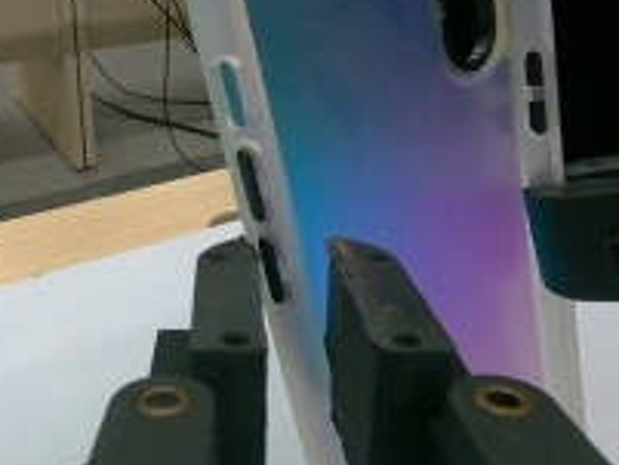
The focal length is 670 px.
How far is pixel <93, 377> located from pixel <16, 463>? Reply in plain English. Answer: The 3D distance between pixel <93, 377> and pixel <16, 463> comes to 5.8 centimeters.
How much distance separates the camera from pixel <371, 210>? Reply in plain English. Answer: Pixel <371, 210> sits 13.4 centimeters from the camera.
Depth reading at pixel <472, 186>? Reply in plain English. Answer: The distance between the lens and pixel <472, 186> is 14.3 centimeters.
whether pixel <93, 377> is farther from the viewer than pixel <16, 463> Answer: Yep
When you look at this picture and think about how far things are from the camera, which would you say is nearer, pixel <457, 78> or pixel <97, 161>? Reply in plain English. Answer: For pixel <457, 78> versus pixel <97, 161>, closer to the camera is pixel <457, 78>.
Would pixel <460, 38> be more than 20 centimeters from the camera in this shot? Answer: Nope
